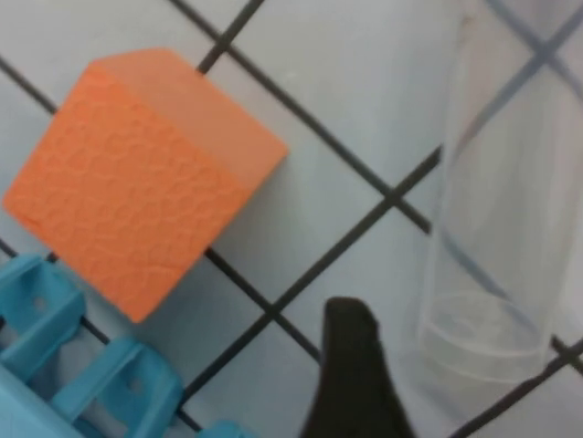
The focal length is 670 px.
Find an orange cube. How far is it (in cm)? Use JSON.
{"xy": [142, 195], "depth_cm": 12.4}
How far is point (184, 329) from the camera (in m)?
0.172
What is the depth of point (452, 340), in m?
0.150
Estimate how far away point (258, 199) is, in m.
0.155
